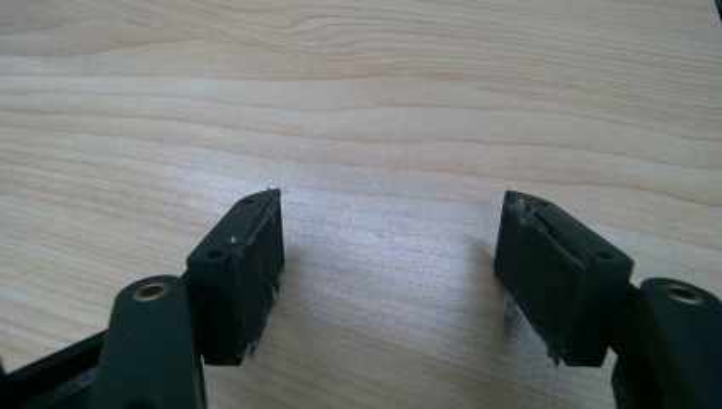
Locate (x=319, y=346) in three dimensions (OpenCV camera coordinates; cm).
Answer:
(-1.1, 3.7, 9.5)

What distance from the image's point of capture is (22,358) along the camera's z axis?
0.09 metres

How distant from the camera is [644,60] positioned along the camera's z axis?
146 mm

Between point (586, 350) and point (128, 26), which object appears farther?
point (128, 26)

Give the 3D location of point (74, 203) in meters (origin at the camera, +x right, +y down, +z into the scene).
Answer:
(-0.090, 0.000, 0.116)

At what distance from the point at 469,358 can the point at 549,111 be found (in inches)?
3.63

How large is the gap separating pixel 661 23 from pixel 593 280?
6.19 inches

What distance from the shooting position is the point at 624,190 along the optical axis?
0.384 ft

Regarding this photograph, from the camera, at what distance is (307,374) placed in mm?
92

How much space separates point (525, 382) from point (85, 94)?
0.17m

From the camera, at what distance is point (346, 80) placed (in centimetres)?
14.1

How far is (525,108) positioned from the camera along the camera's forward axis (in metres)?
0.13

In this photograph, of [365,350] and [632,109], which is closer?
[365,350]

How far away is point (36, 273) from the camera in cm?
10.5

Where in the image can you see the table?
(383, 103)

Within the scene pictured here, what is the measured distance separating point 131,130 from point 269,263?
0.09 metres

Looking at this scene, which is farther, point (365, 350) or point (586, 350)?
point (365, 350)

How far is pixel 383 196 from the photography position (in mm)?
116
